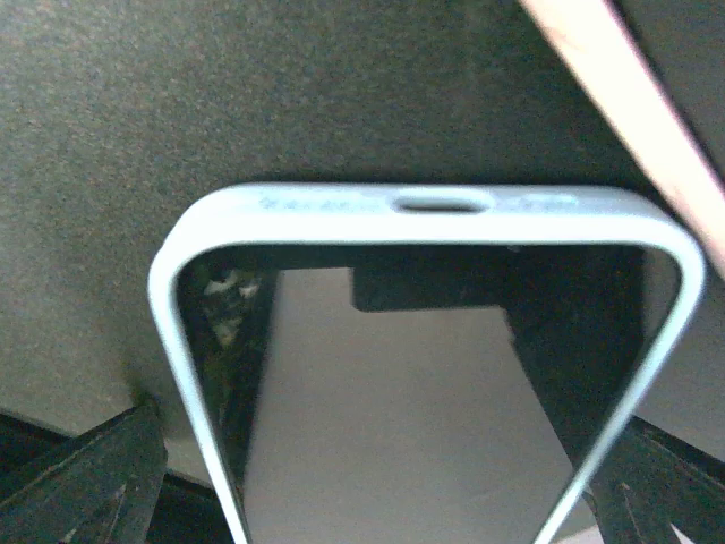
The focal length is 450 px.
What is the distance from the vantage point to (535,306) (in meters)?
0.072

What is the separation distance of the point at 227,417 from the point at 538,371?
0.061 meters

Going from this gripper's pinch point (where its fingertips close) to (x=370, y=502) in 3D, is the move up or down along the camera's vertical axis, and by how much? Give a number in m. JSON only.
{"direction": "down", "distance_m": 0.026}

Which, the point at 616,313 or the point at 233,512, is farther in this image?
the point at 233,512

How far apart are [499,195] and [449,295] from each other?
0.018 metres

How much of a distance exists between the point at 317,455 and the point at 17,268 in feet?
0.229

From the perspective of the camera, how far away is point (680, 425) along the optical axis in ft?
0.324

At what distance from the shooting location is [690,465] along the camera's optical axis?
6.4 centimetres

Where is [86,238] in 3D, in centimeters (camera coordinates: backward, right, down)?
(-7.2, -4.4, -0.6)

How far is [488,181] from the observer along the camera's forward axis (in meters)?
0.064

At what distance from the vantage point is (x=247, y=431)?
0.306 feet

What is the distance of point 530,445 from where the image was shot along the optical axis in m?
0.097

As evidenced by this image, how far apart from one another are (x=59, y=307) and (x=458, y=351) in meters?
0.074

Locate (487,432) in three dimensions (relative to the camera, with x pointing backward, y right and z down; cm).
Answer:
(-9.5, 2.8, 3.4)

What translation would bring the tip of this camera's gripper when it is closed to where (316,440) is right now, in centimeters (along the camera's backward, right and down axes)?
(-0.2, -1.2, 0.3)

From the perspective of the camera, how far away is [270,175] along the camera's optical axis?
0.212 ft

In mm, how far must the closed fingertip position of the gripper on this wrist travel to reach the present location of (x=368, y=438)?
3

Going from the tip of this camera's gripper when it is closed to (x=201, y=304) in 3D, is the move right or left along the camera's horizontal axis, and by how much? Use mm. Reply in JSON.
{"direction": "left", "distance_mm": 28}

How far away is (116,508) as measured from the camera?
0.267ft

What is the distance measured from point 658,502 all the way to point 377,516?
71 millimetres

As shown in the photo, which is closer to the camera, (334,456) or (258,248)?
(258,248)

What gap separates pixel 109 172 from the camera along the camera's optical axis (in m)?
0.065

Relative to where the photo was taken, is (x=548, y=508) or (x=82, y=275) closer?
(x=82, y=275)

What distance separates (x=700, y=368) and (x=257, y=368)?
0.282ft

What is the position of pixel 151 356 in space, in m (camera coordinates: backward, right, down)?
(-0.089, -0.042, 0.017)
